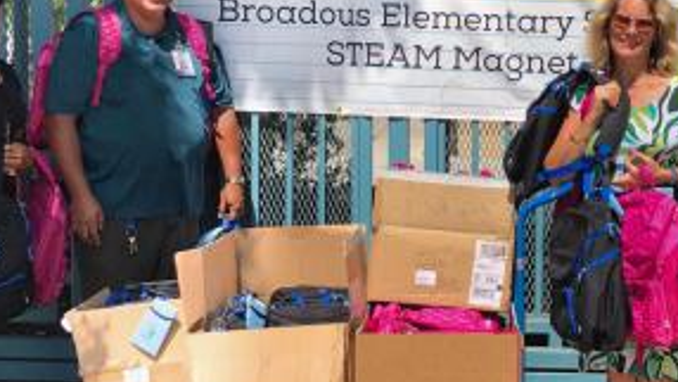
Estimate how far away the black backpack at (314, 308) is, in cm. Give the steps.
Edges: (266, 307), (350, 303)
True span ≈ 27.8 cm
Apparent span = √((350 − 266)² + (307 − 303)²) = 84 px
Focal length ≈ 1220 px
Depth = focal length × true span ÷ apparent span = 1220 × 27.8 ÷ 84 = 403.8 cm
